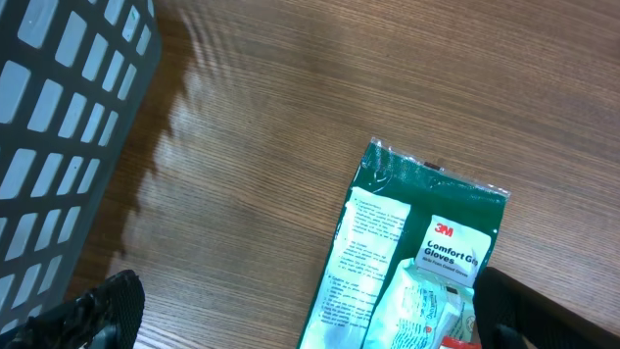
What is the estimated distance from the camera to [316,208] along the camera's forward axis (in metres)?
0.284

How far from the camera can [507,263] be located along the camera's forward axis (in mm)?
287

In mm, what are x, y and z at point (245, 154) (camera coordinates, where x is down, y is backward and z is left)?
(-18, -285, 58)

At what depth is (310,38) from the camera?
0.966ft

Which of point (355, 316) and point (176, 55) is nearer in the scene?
point (355, 316)

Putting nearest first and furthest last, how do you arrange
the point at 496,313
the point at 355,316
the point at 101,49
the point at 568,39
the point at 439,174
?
the point at 496,313
the point at 101,49
the point at 355,316
the point at 439,174
the point at 568,39

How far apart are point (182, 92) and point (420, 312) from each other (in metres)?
0.268

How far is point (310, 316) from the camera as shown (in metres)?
0.262

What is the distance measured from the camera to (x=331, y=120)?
29.0 cm

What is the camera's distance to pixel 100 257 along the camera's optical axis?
0.899ft

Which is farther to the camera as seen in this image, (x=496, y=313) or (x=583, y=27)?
(x=583, y=27)

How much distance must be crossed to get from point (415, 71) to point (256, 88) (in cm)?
14.9

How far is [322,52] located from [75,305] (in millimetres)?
272

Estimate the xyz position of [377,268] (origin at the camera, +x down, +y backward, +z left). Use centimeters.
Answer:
(7.8, -26.6, -5.7)

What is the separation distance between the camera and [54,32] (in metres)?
0.151

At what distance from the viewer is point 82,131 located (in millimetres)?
202

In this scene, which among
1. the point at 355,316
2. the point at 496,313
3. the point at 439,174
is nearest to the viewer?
the point at 496,313

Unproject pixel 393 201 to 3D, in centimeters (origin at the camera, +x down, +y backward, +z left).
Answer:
(2.3, -27.4, -7.2)

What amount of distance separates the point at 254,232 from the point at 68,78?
171 millimetres

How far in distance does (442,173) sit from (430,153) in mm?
21

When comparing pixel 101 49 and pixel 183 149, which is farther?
pixel 183 149

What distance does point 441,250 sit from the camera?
0.270 metres

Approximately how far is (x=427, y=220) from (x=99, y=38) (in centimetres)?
26.9
